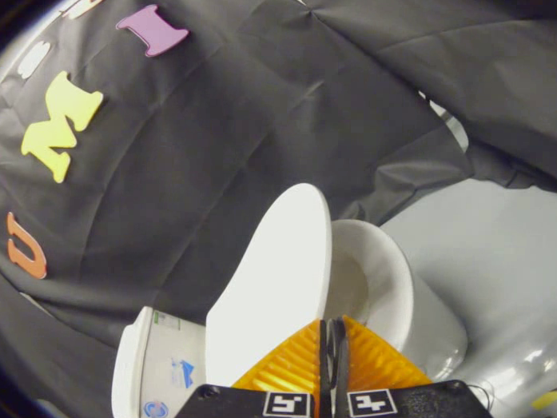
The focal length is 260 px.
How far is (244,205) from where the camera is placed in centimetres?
97.0

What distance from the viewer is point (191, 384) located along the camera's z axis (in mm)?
369

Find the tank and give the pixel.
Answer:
[158, 372]

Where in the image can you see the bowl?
(385,288)

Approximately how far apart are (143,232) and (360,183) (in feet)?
2.953

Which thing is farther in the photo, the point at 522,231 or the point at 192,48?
the point at 192,48

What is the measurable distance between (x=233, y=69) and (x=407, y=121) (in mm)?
648

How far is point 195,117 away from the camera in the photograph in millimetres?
796

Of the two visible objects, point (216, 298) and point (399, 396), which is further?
point (216, 298)

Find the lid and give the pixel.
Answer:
[273, 279]

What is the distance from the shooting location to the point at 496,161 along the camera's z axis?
639mm

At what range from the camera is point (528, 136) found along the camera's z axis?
1.128 feet

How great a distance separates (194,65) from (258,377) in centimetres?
93.9

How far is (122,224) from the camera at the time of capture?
0.873m

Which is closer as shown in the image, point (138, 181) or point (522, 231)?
point (522, 231)

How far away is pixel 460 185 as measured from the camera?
81.8 cm

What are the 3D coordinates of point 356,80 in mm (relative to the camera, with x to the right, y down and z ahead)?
(233, -501, 735)

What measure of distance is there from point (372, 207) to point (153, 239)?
0.925m

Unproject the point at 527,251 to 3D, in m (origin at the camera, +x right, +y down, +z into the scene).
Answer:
(0.625, 0.121, 0.414)

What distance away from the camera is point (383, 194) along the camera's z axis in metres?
1.002
